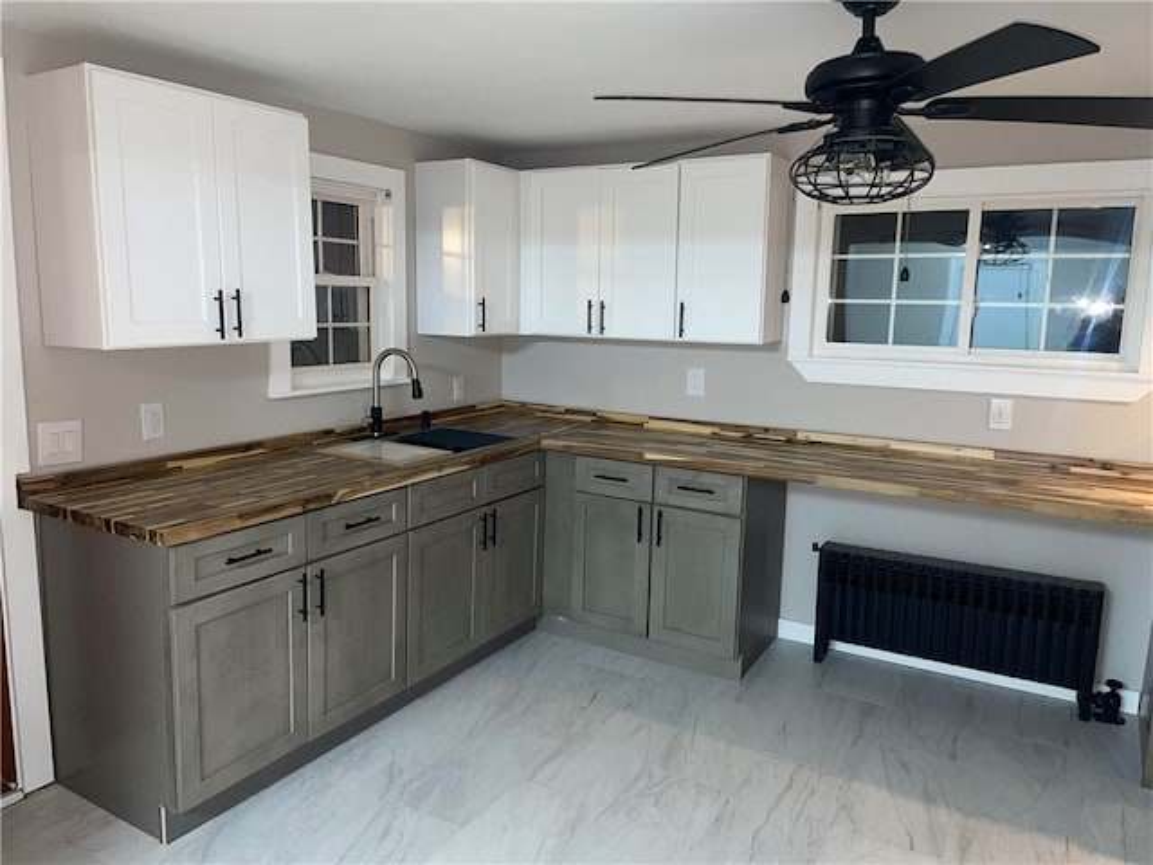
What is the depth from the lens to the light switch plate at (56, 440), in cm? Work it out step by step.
Edge pixels: (36, 443), (83, 443)
Physical size across the view ≈ 14.0 cm
Apparent size = 83 - 36 = 47 px
Focal length ≈ 850 px
Distance = focal length × physical size / apparent size = 850 × 14.0 / 47 = 253.2 cm
